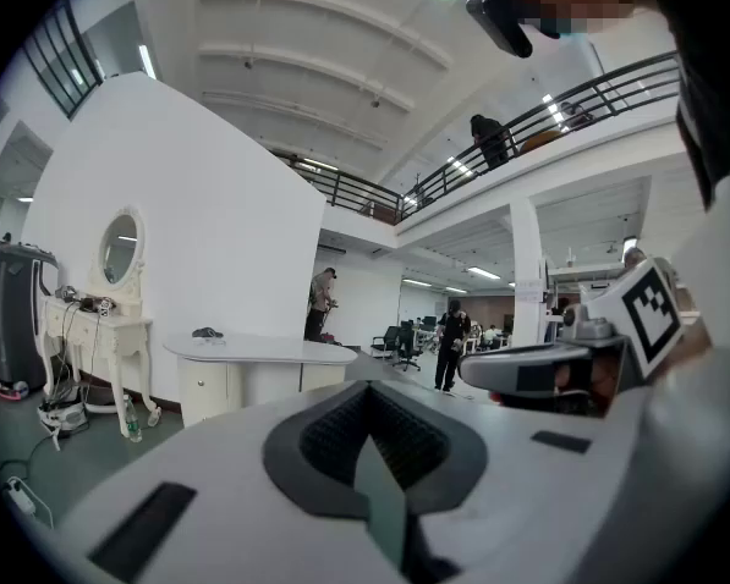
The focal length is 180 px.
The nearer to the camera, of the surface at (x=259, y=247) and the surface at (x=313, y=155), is the surface at (x=259, y=247).
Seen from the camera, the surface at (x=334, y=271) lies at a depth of 3.67 metres.
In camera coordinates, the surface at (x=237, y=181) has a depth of 1.25 metres.
